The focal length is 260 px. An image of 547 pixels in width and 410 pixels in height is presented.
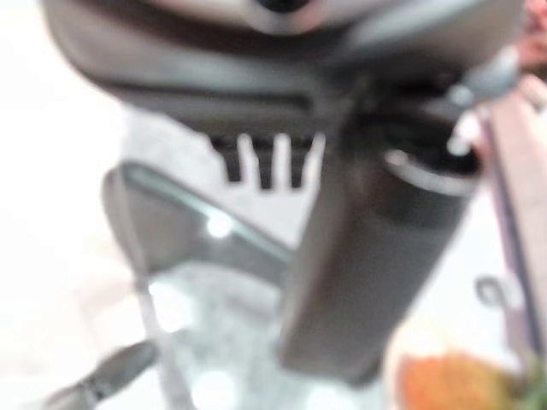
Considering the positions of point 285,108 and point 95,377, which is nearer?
point 285,108

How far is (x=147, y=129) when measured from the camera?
2.083 feet

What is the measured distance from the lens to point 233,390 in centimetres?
50.6

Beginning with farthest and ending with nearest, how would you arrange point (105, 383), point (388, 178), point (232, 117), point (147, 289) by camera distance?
point (147, 289), point (105, 383), point (232, 117), point (388, 178)

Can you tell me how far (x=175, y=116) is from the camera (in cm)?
6.7

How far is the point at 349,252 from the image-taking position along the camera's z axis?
0.055 m

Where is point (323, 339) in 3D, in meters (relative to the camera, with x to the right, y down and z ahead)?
(0.012, 0.040, 0.083)

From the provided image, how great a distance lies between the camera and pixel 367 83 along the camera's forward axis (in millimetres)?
53

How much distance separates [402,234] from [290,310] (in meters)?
0.053

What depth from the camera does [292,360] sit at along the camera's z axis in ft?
0.324

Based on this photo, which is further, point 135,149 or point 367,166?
point 135,149

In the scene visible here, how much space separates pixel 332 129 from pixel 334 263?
3.2 cm

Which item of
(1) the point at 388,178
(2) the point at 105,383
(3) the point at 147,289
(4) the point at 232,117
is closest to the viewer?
(1) the point at 388,178

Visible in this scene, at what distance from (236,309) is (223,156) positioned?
522mm

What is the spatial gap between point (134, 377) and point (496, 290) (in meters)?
0.679

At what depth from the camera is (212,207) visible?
1.009ft

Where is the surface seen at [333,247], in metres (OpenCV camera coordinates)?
(0.011, 0.007, 0.058)

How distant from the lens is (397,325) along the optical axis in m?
0.071

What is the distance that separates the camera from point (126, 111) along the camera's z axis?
63.1 centimetres

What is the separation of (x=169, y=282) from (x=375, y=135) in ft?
1.813

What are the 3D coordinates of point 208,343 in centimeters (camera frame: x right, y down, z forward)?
(-15.5, 25.9, 51.9)

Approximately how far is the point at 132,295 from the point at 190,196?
1.063 ft
